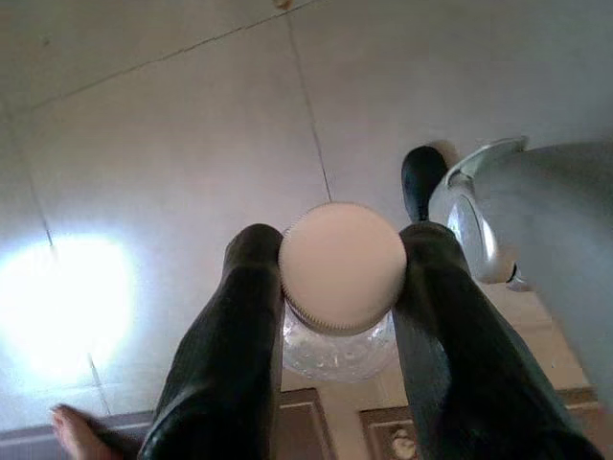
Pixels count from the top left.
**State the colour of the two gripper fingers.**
The gripper fingers are black.

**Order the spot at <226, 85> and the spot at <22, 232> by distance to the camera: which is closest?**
the spot at <226, 85>

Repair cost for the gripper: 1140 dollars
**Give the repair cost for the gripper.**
The repair cost for the gripper is 1140 dollars.

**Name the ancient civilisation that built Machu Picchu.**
Machu Picchu was built by the Inca civilisation.

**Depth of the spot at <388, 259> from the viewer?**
0.083 metres

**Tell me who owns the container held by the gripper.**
Can't tell from the photo.

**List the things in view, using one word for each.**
Gripper, lid, container, floor, foot

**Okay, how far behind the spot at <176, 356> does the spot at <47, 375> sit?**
0.808 metres

